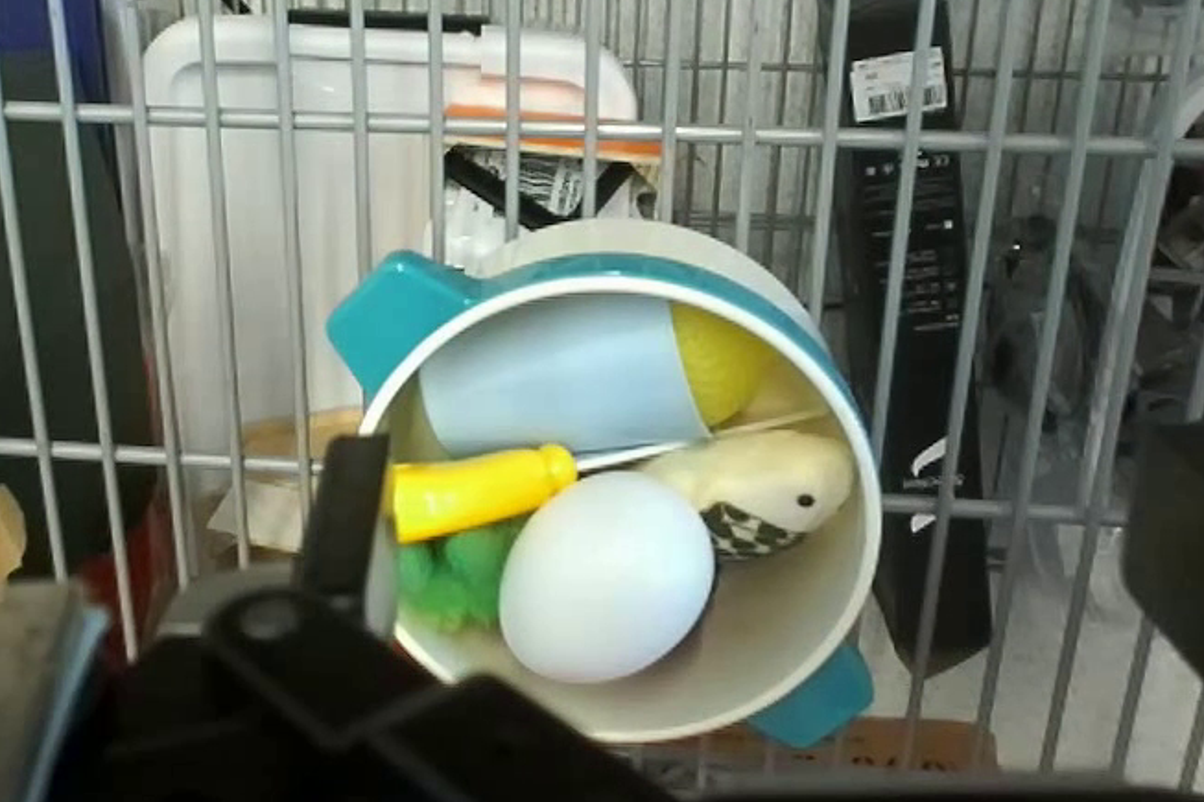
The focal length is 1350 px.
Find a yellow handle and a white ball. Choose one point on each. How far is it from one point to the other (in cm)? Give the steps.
Yellow handle: pixel (472, 491), depth ≈ 31.1 cm
White ball: pixel (611, 555), depth ≈ 29.9 cm
Offset across the image ≈ 3.4 cm
Depth offset = 31.1 − 29.9 = 1.2 cm
Straight-line distance = √(offset across the image² + depth offset²) = √(3.4² + 1.2²) = 3.6 cm
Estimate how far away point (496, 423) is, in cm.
32.8
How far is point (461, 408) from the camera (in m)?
0.33
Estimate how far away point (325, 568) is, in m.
0.12
